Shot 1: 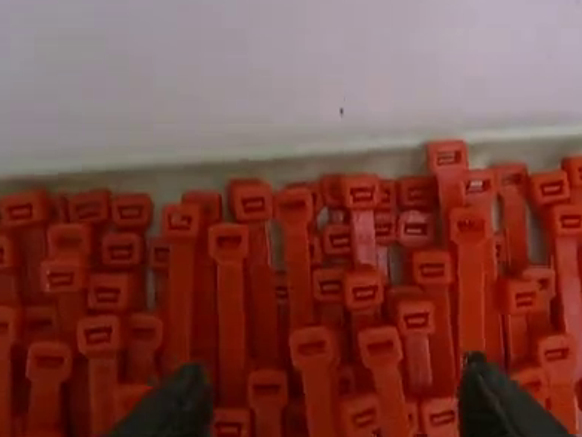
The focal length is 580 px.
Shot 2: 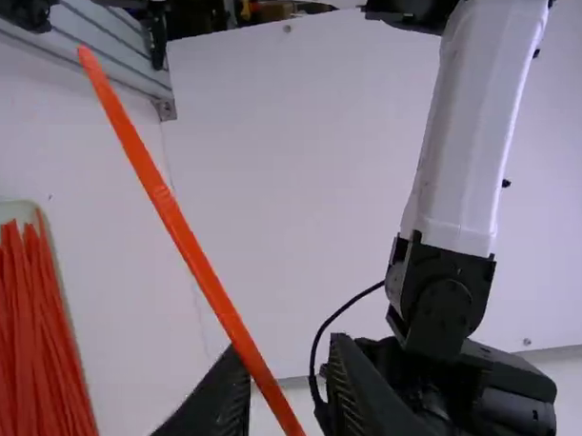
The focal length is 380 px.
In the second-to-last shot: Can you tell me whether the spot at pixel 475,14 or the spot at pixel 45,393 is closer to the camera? the spot at pixel 45,393
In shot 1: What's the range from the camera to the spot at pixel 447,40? 161 millimetres
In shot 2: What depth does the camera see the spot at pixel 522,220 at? 769 millimetres
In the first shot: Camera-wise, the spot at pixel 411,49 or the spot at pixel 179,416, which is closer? the spot at pixel 179,416
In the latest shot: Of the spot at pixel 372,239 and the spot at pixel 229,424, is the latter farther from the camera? no
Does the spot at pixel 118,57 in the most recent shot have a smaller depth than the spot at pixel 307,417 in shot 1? no
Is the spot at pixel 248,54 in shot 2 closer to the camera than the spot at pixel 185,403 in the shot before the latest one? no
